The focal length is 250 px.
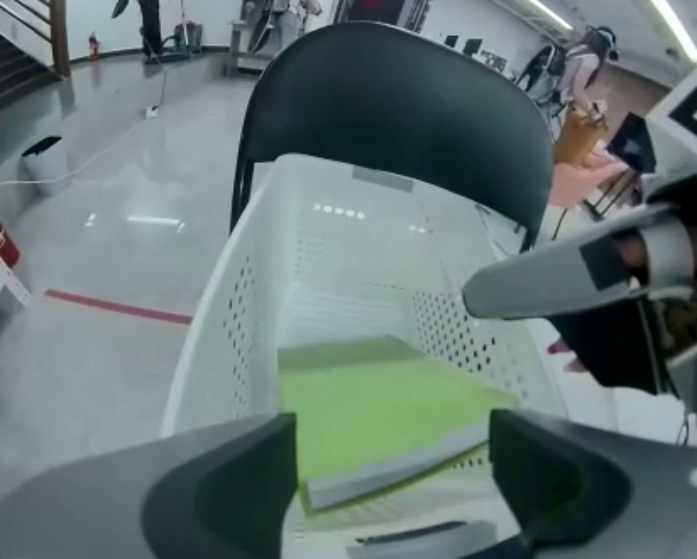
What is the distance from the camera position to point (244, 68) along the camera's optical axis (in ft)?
9.44

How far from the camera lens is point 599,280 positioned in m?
0.07

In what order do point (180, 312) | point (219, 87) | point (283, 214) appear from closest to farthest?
point (283, 214)
point (180, 312)
point (219, 87)

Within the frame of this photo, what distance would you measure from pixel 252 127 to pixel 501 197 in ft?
1.12

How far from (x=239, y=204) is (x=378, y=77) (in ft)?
0.73

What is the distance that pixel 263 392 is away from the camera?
0.29 metres

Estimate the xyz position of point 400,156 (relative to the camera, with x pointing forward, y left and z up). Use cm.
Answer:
(30.4, -6.2, 15.8)

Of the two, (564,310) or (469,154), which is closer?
(564,310)

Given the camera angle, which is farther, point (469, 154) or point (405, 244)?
point (405, 244)

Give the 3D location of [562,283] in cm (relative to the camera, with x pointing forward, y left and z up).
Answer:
(8.3, -8.8, -0.1)

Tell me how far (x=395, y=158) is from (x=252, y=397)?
0.32 meters

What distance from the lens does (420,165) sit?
30.9 cm

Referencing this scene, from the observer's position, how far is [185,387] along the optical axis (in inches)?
4.65

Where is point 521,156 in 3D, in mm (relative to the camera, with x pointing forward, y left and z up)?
(297, -244, 183)

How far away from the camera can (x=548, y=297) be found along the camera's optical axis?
0.289ft

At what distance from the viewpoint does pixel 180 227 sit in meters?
1.03

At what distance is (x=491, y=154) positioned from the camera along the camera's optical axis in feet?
0.98

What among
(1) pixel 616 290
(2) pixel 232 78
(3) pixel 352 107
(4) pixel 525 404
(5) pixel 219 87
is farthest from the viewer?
(2) pixel 232 78

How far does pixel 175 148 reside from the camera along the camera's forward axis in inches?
57.30

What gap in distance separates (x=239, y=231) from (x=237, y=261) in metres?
0.02

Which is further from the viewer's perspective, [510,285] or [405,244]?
[405,244]

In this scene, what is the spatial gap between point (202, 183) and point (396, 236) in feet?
4.34

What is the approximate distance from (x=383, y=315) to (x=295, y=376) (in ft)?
0.70
